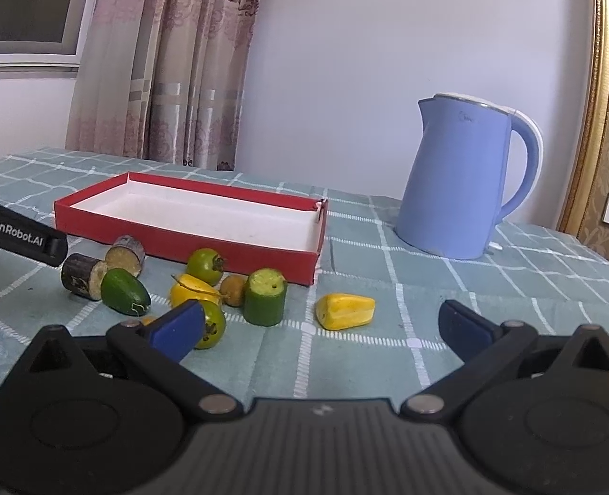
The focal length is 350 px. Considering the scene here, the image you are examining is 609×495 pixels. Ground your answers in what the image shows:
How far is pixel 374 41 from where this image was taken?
1099 mm

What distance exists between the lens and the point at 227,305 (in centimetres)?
29.9

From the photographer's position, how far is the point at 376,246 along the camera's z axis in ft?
1.576

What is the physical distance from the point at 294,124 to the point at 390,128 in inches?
14.95

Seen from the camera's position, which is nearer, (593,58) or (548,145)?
(593,58)

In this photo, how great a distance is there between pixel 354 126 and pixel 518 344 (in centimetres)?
126.5

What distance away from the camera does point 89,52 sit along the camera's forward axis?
0.801 metres

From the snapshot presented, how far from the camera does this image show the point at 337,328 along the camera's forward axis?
289 millimetres

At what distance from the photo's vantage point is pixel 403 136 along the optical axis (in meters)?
1.170

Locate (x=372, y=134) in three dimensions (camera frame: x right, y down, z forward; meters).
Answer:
(0.246, -0.408, 1.222)

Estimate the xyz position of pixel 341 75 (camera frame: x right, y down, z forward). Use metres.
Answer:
(0.132, -0.634, 1.200)

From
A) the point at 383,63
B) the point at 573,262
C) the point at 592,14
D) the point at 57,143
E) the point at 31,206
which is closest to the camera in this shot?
the point at 31,206

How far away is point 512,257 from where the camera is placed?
0.523 meters

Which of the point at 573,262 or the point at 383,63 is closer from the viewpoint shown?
the point at 573,262

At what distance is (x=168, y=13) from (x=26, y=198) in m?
0.769

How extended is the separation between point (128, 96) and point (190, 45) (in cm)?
24.6

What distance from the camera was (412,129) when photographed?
114.4 centimetres

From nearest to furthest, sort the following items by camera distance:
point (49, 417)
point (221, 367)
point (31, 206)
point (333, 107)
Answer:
1. point (49, 417)
2. point (221, 367)
3. point (31, 206)
4. point (333, 107)

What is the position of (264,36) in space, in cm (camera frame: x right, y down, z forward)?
(-17.4, -85.1, 125.1)

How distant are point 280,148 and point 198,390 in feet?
4.527

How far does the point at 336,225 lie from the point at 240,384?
0.351m

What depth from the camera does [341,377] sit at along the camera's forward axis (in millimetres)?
238

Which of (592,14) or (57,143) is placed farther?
(57,143)
